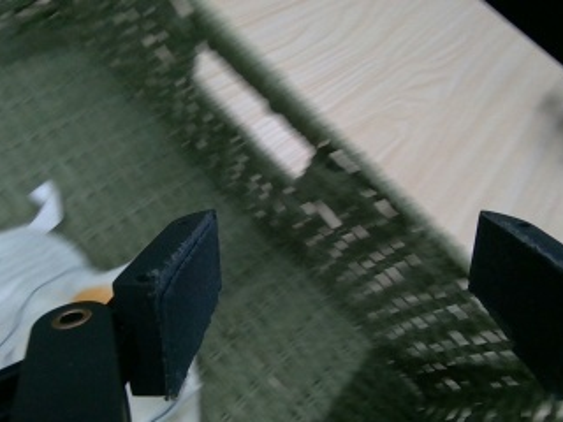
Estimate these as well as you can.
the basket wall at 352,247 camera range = 20 cm
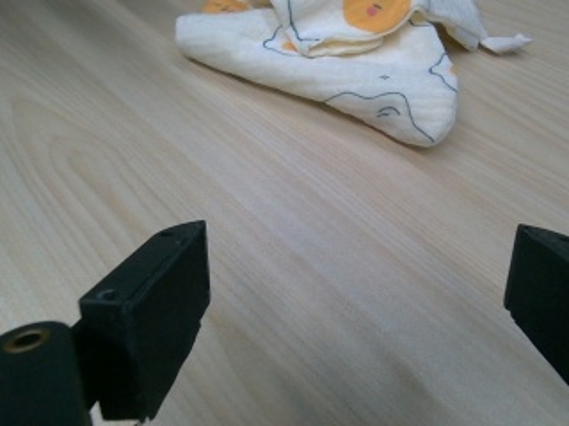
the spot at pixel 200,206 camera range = 17 cm
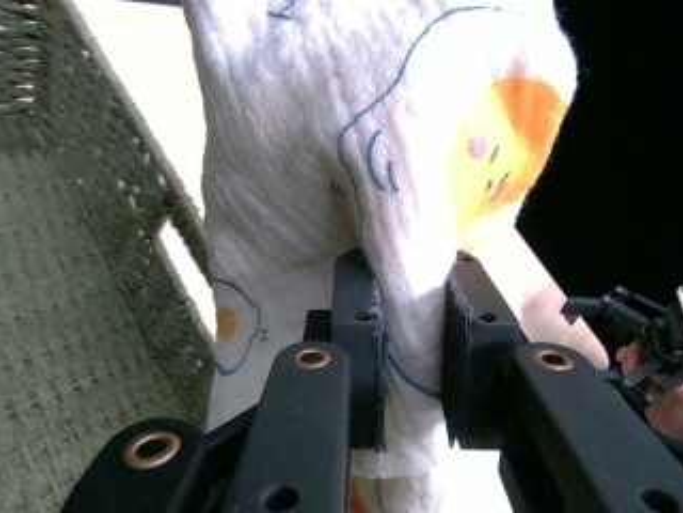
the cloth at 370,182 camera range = 9 cm
